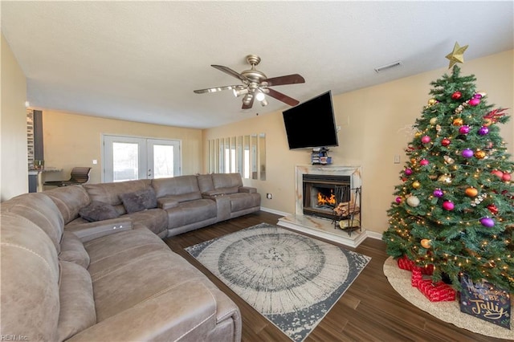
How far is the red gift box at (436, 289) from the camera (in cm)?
170.0
